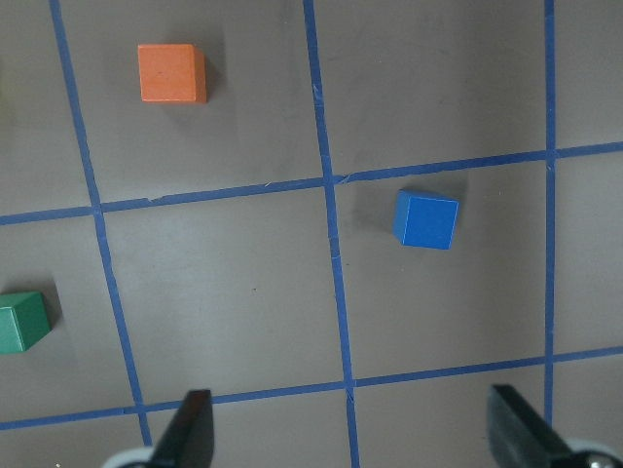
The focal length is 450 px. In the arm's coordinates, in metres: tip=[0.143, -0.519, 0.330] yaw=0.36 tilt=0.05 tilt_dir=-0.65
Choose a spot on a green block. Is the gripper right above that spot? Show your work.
Green block: pixel (24, 324)
Where the gripper would land: (316, 239)
Error right in the image: about -0.303 m
Error up in the image: about -0.074 m
Image right, in the arm's axes = (cos(yaw), sin(yaw)) = (cos(0.36), sin(0.36)) = (0.936, 0.352)
Image up, in the arm's axes = (-sin(yaw), cos(yaw)) = (-0.352, 0.936)
Move = error right * image right + error up * image up = -0.303 * (0.936, 0.352) + (-0.074) * (-0.352, 0.936) = (-0.258, -0.176) m
Target = tip + move = (0.143, -0.519) + (-0.258, -0.176) = (-0.115, -0.695) m
Distance to move = sqrt((-0.258)^2 + (-0.176)^2) = 0.312 m
Lined up (within 0.02 m)? 0.312 >= 0.02, so no
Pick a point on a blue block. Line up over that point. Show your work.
Blue block: pixel (424, 219)
Where the gripper would land: (316, 239)
Error right in the image: about 0.105 m
Error up in the image: about 0.024 m
Image right, in the arm's axes = (cos(yaw), sin(yaw)) = (cos(0.36), sin(0.36)) = (0.936, 0.352)
Image up, in the arm's axes = (-sin(yaw), cos(yaw)) = (-0.352, 0.936)
Move = error right * image right + error up * image up = 0.105 * (0.936, 0.352) + 0.024 * (-0.352, 0.936) = (0.090, 0.059) m
Target = tip + move = (0.143, -0.519) + (0.090, 0.059) = (0.233, -0.460) m
Distance to move = sqrt(0.090^2 + 0.059^2) = 0.108 m
Lined up before moving (within 0.02 m)? 0.108 >= 0.02, so no
